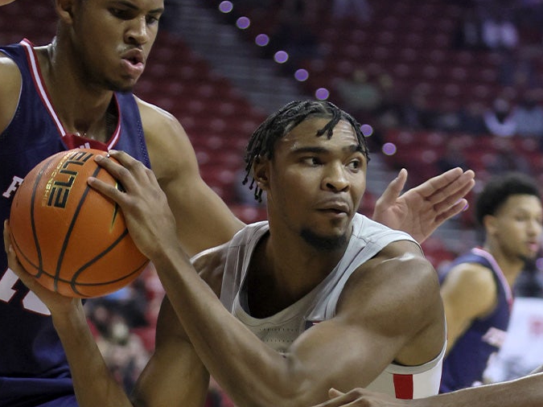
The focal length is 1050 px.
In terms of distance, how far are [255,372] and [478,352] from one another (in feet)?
10.9

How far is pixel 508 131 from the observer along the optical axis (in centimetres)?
1457

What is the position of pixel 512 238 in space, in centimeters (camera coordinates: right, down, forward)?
(136, 20, 586)

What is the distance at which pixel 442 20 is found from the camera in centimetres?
1715

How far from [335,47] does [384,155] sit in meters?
2.79

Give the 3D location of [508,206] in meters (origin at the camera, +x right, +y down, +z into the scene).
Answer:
(1.35, 0.02, 5.92)

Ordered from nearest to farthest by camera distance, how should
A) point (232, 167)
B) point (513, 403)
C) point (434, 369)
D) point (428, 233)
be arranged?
point (513, 403) < point (434, 369) < point (428, 233) < point (232, 167)

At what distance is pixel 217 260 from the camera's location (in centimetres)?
315

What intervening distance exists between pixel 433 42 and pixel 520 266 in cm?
1124

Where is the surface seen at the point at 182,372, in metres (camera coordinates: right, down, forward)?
(-0.24, 0.46, 2.93)

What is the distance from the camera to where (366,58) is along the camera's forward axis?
15936 millimetres

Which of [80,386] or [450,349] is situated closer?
[80,386]

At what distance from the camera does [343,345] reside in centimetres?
254

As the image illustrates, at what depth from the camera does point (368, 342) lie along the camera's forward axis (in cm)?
259

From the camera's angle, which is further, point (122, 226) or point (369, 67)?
point (369, 67)

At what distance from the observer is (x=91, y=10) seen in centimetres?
315

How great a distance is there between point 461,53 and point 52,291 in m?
14.4

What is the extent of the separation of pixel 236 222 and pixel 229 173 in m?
8.21

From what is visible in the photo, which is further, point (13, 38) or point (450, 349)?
point (13, 38)

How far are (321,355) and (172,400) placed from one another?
57 cm

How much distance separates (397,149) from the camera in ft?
45.3

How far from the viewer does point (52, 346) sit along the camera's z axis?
316 centimetres

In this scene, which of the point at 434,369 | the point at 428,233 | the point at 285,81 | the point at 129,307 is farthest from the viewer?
the point at 285,81
